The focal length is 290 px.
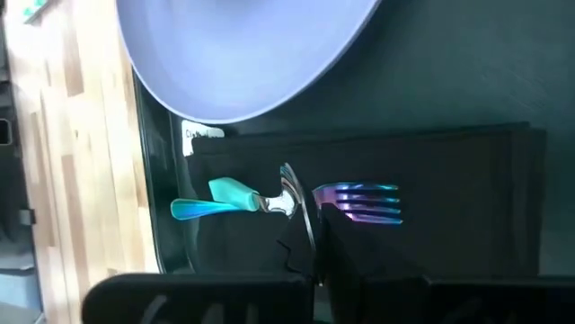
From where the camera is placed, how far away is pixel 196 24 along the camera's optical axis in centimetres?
24.1

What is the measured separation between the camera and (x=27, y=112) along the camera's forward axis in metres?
0.458

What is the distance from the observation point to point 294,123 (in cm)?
20.8

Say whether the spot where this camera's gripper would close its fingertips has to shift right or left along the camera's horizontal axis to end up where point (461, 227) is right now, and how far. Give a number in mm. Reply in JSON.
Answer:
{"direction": "right", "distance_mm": 79}

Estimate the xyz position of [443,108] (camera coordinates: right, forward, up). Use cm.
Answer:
(8.5, 15.8, 3.0)

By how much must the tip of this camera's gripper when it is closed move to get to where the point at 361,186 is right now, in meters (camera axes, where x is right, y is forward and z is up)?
(0.033, 0.066, 0.005)

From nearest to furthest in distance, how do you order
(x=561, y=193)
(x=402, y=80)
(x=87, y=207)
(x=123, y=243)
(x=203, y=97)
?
(x=561, y=193) < (x=402, y=80) < (x=203, y=97) < (x=123, y=243) < (x=87, y=207)

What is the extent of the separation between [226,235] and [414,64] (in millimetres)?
186

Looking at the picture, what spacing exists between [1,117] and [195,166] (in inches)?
17.73

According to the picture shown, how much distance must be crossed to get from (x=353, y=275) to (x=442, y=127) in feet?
0.415

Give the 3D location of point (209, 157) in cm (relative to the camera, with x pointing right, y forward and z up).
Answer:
(-6.6, 24.3, 0.5)

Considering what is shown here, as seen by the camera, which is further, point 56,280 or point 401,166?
point 56,280

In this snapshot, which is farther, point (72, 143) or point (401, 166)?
point (72, 143)

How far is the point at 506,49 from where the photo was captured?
142 millimetres

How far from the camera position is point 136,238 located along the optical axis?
12.95 inches

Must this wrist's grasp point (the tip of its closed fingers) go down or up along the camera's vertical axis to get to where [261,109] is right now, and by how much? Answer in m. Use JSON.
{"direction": "up", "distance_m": 0.051}

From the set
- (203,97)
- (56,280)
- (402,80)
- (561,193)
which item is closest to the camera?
(561,193)

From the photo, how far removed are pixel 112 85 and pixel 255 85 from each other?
0.220 metres

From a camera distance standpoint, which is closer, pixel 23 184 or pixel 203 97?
pixel 203 97

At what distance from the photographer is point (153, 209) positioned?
0.272 metres

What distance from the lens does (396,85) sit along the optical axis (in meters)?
0.170

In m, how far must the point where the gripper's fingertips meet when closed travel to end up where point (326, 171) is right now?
0.083

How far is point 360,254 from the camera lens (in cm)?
6.7

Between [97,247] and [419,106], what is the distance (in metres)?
0.412

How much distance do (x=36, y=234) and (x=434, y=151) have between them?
1.979ft

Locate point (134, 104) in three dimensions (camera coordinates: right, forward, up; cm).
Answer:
(-16.6, 31.2, 6.3)

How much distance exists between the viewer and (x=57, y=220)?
0.431 metres
